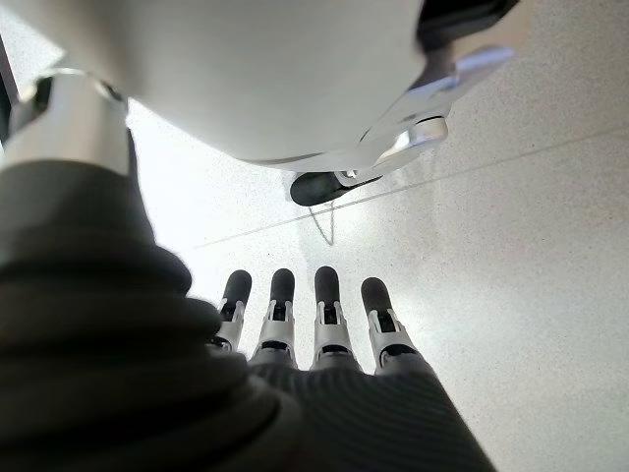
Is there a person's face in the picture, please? No, there isn't.
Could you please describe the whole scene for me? The view looks past parts of a robotic hand, with several dark-tipped fingers and a blurry, dark ribbed part on the left. Behind them is a pale, speckled surface with a thin line running across it and a bright glare on it. A smooth, whitish rounded part fills much of the top of the picture.
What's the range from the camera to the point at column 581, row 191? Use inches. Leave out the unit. 22.1
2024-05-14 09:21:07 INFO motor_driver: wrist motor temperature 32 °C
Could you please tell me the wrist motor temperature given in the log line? It is 32 °C.
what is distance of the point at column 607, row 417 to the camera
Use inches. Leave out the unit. 23.7
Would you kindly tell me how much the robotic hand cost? I'm sorry, but the photo can't show what it cost.
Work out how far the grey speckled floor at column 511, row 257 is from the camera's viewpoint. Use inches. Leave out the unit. 22.9
